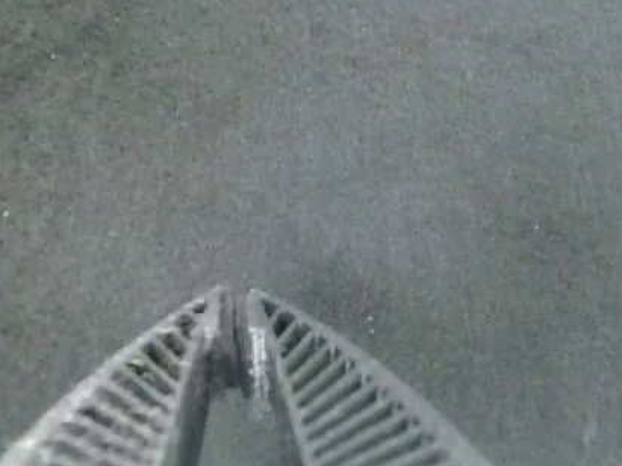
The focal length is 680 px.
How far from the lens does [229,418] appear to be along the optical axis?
5.91 inches

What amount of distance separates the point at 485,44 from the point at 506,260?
0.234ft

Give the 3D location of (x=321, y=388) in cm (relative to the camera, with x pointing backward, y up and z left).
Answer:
(-10.7, -2.4, -0.2)

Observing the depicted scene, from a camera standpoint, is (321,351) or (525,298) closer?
(321,351)

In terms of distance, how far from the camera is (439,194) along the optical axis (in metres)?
0.195

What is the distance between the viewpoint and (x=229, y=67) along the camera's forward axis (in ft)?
0.642

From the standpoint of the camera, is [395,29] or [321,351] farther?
[395,29]

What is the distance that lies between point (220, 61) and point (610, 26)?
132 mm

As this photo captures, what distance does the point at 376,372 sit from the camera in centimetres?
10.7

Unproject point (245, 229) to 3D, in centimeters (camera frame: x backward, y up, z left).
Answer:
(-18.1, 0.1, 1.7)

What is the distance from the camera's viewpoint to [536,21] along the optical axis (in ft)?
0.730

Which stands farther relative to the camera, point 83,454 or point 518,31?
point 518,31

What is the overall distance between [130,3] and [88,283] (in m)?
0.083

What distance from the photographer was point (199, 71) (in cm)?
19.3

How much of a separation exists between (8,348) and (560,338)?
142mm

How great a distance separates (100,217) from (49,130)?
0.027 meters

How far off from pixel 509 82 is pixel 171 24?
0.341 ft

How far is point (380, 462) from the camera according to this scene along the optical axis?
0.093 metres

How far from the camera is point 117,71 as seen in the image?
7.41 inches

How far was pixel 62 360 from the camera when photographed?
16.2cm

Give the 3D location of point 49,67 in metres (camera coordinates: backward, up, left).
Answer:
(-0.185, 0.045, 0.071)
